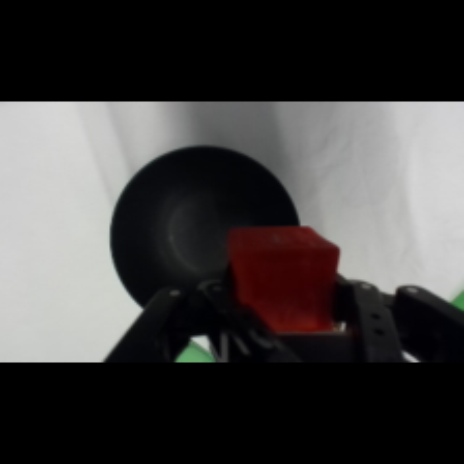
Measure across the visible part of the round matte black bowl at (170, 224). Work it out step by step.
Physical size: about 16.5 cm
Opposite edges: (117, 268), (261, 167)
Size in the image = sqrt((261 - 117)^2 + (268 - 167)^2) = 176 px
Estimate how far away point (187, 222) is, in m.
0.286
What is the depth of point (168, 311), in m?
0.099
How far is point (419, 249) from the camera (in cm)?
28.4
